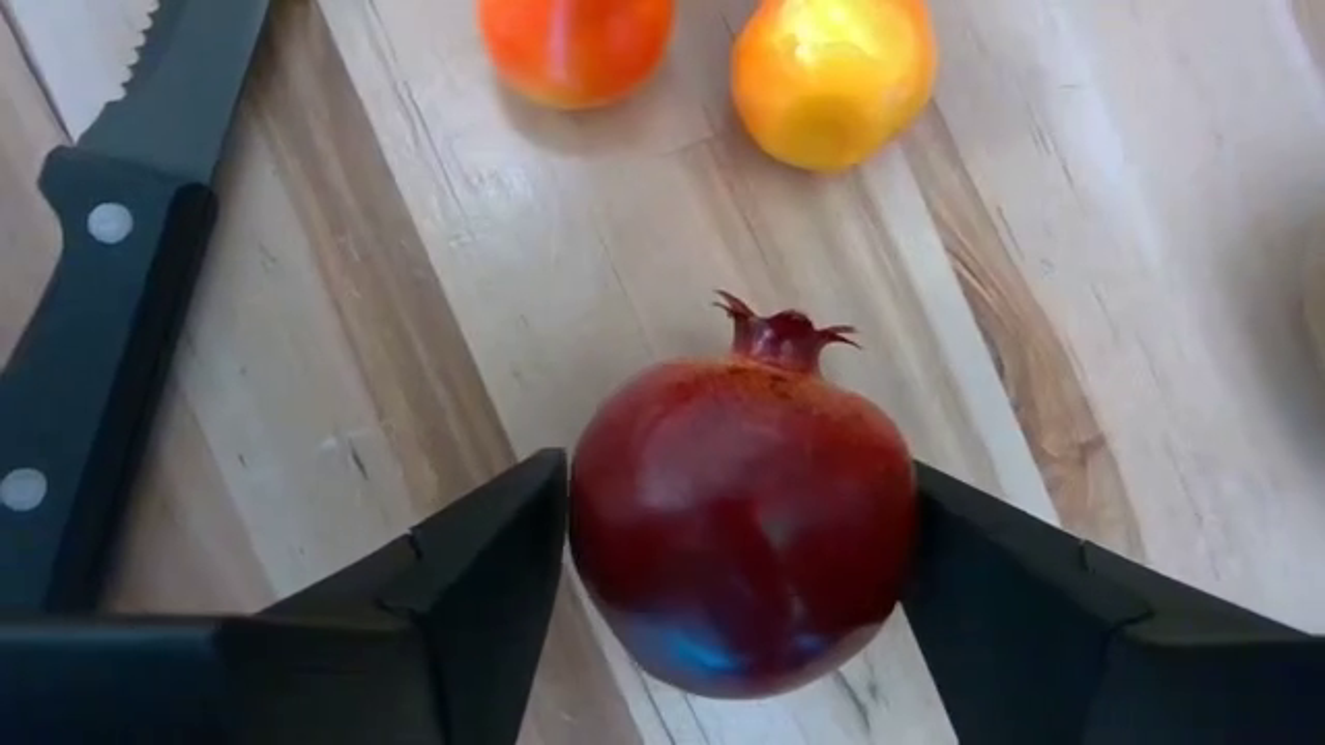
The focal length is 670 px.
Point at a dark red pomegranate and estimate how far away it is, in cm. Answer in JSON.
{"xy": [740, 497], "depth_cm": 7.9}
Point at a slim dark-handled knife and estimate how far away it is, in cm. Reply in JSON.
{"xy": [94, 270], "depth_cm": 9.8}
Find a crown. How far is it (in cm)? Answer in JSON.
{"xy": [783, 330], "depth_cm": 9.7}
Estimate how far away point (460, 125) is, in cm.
11.8
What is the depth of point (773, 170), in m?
0.125
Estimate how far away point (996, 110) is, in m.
0.132
